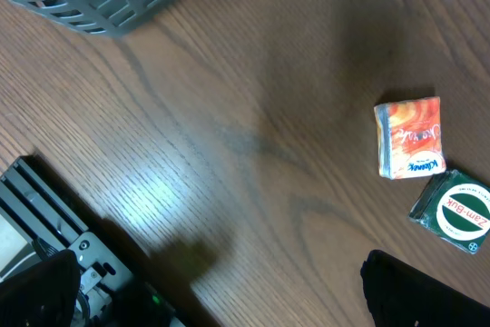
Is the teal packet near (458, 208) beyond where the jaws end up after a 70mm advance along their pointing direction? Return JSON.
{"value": true}
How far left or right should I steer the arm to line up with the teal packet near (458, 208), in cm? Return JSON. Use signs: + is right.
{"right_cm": 23.5}
